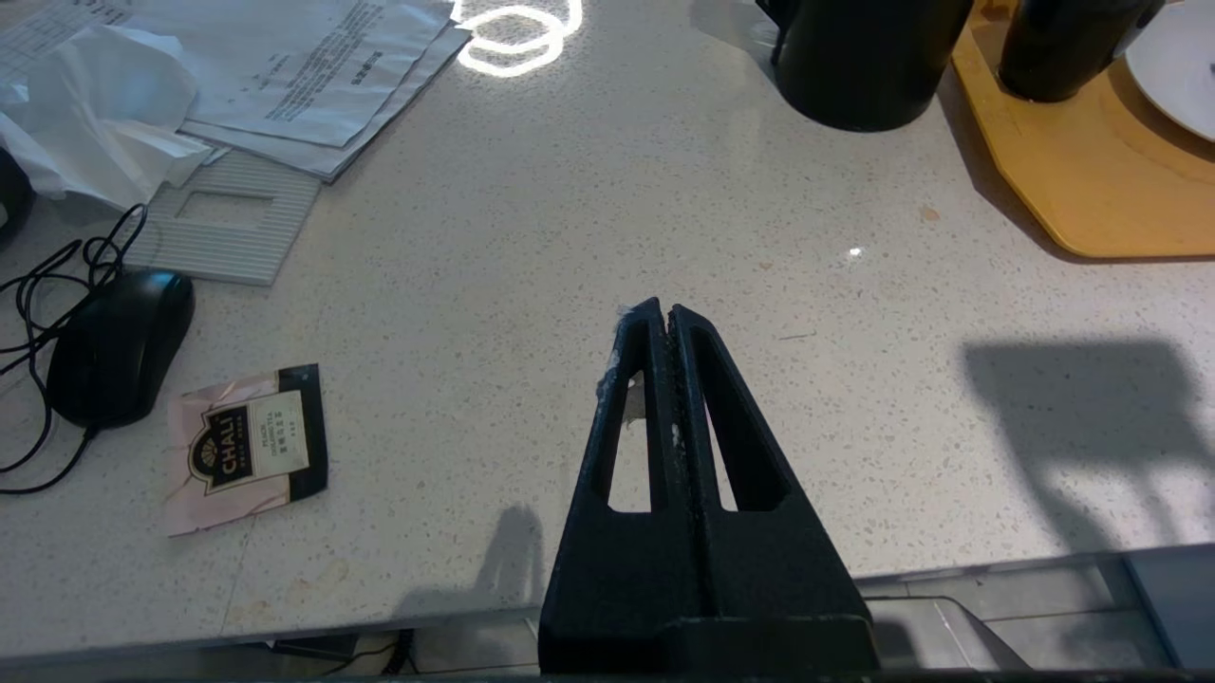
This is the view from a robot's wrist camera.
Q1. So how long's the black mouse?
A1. approximately 4.2 in

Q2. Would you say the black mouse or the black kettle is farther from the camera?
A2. the black kettle

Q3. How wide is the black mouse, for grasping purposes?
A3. approximately 2.6 in

